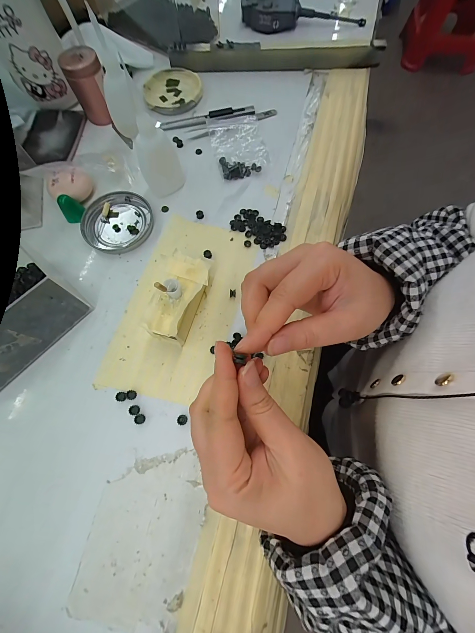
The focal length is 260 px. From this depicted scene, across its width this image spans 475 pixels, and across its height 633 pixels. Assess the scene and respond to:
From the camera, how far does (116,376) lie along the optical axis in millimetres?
253

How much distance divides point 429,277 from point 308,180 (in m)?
0.179

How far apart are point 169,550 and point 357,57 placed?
0.610 metres

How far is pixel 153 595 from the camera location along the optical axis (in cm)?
20.1

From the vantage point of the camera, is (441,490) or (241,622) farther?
(241,622)

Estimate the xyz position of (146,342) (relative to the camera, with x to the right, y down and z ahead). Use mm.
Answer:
(-91, 26, 263)

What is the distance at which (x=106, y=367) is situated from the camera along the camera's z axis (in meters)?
0.256

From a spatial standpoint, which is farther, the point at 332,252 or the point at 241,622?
the point at 241,622

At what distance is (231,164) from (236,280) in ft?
0.496

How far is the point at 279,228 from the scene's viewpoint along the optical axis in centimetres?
29.5

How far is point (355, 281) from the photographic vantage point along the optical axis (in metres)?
0.173

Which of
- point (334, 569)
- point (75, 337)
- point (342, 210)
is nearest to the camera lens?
point (334, 569)

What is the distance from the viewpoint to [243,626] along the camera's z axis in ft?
0.622

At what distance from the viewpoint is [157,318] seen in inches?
9.27

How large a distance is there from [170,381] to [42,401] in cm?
12.2

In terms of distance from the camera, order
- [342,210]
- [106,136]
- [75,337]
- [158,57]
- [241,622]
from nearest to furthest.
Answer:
[241,622] → [75,337] → [342,210] → [106,136] → [158,57]

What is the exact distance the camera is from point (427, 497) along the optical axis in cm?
15.2

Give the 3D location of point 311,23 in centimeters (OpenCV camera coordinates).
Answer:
(11.6, -46.3, 41.7)

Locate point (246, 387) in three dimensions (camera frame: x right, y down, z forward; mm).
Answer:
(5, 42, 155)

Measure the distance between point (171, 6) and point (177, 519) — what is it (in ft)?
2.014

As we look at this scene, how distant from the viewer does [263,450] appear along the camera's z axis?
0.513 ft

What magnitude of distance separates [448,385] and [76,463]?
293mm
